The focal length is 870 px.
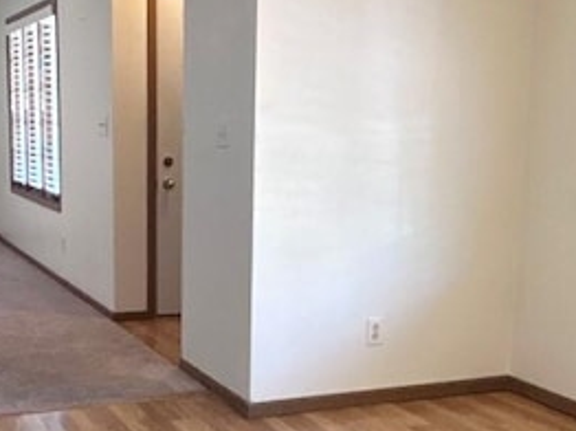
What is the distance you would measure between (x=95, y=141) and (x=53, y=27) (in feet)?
4.07

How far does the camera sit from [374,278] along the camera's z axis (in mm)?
3905

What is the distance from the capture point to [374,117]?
380 cm

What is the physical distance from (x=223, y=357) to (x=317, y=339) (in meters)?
0.43

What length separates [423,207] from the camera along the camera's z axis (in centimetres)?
397

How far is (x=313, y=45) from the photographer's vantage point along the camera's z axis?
3.62m

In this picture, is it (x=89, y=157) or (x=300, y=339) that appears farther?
(x=89, y=157)

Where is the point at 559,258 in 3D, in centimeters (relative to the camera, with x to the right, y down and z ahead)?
(115, 19, 402)

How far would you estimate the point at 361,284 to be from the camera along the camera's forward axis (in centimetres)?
388

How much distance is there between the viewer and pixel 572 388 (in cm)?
396

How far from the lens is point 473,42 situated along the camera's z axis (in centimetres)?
397

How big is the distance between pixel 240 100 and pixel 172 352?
163 cm

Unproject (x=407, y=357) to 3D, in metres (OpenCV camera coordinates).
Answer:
(0.52, 0.64, 4.04)

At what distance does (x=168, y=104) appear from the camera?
535cm

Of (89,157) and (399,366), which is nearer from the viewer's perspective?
(399,366)

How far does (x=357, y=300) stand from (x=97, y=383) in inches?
50.6

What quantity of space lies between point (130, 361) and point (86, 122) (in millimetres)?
1904

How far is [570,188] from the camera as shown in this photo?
3956mm

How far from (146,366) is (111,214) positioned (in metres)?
1.28

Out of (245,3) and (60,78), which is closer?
(245,3)

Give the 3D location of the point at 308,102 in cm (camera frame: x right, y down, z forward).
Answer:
(7, -46, 364)
